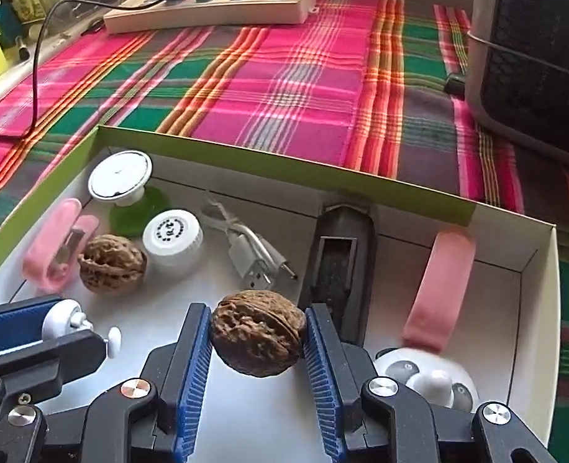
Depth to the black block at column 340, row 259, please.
~5.7 in

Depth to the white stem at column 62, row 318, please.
~4.7 in

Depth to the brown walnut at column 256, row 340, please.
~4.1 in

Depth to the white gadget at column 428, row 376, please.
~4.3 in

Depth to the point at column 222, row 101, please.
~10.2 in

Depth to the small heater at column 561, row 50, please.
~5.9 in

